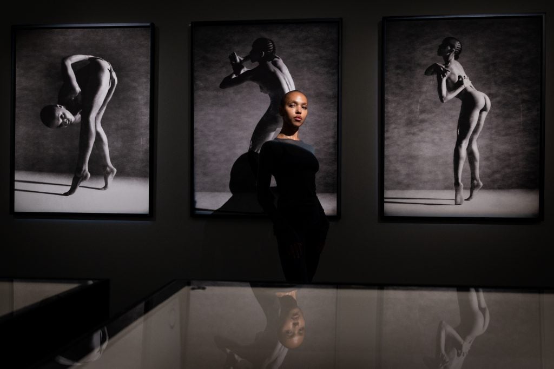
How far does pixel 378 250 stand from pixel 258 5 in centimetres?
204

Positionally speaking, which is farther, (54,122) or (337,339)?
(54,122)

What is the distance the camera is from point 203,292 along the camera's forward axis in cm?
115

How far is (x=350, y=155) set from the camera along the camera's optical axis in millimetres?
3148

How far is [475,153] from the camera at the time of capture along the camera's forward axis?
10.0 ft

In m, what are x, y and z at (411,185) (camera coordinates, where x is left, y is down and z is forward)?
(-0.97, 0.01, 3.08)

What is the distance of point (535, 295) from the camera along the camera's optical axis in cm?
112

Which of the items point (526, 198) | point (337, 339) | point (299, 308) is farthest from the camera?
point (526, 198)

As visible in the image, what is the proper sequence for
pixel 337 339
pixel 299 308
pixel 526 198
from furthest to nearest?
pixel 526 198 → pixel 299 308 → pixel 337 339

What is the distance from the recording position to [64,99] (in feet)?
10.9

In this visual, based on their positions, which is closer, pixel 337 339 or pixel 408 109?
pixel 337 339

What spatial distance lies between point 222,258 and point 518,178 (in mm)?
2212

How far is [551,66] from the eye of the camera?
304 centimetres

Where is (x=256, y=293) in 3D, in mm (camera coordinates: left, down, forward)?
(53, 286, 1126)

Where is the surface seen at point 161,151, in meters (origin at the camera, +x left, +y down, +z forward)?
(0.88, -0.26, 3.27)

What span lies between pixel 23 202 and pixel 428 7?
11.2 ft

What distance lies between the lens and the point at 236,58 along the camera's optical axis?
10.5 ft

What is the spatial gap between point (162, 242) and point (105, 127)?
99cm

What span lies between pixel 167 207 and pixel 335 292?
7.71ft

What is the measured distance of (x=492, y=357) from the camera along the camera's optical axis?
77 cm

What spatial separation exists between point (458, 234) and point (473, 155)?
1.88 feet

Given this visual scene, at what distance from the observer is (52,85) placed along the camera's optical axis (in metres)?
3.33

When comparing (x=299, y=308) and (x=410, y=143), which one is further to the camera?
(x=410, y=143)
